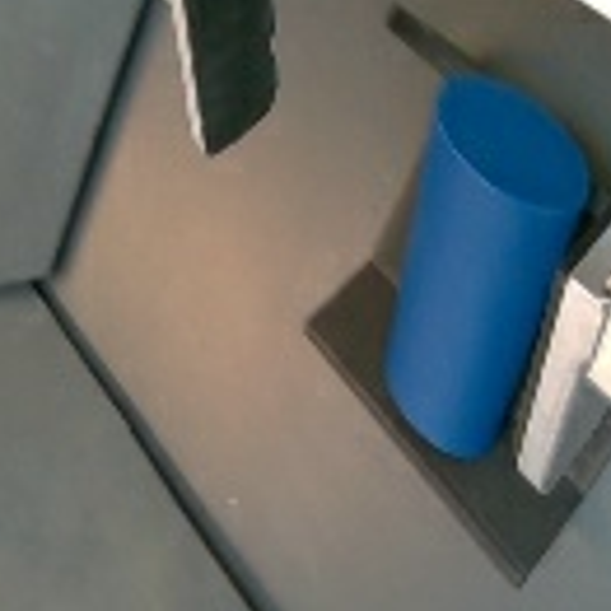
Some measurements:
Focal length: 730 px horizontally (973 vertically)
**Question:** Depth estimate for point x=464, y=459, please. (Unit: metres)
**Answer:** about 0.283m

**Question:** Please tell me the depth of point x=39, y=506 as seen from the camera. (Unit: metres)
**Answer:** about 0.397m

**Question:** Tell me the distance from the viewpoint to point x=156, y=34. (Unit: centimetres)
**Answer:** about 40.2cm

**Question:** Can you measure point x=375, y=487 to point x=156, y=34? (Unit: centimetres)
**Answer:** about 21.4cm

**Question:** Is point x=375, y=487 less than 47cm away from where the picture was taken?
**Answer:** yes

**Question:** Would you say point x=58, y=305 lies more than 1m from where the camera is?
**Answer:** no

